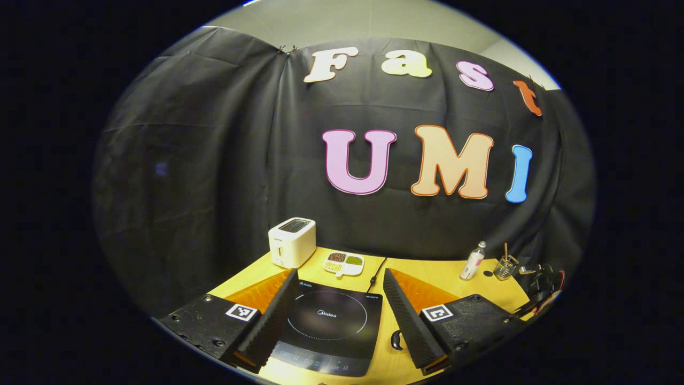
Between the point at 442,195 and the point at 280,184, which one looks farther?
the point at 280,184

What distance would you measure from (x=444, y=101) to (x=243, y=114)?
852 mm

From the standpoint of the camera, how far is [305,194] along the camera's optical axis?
781mm

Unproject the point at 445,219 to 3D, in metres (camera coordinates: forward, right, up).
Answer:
(0.607, 0.424, -0.114)

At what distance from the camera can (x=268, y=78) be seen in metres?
0.647

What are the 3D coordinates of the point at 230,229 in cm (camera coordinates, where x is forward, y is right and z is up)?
(62.5, -49.4, -17.3)

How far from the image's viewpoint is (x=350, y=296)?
0.404 metres

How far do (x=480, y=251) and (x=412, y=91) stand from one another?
2.461 feet

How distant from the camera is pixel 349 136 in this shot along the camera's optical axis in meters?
0.662

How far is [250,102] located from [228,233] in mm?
686

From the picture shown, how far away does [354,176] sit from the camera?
69.5cm

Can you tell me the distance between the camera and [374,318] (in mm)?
315

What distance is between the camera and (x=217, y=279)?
52.2 centimetres

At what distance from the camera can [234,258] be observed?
63.8cm

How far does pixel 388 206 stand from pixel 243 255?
2.383ft

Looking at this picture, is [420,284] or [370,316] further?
[370,316]

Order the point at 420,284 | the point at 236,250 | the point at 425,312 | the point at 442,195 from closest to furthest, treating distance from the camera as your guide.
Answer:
the point at 425,312 < the point at 420,284 < the point at 442,195 < the point at 236,250
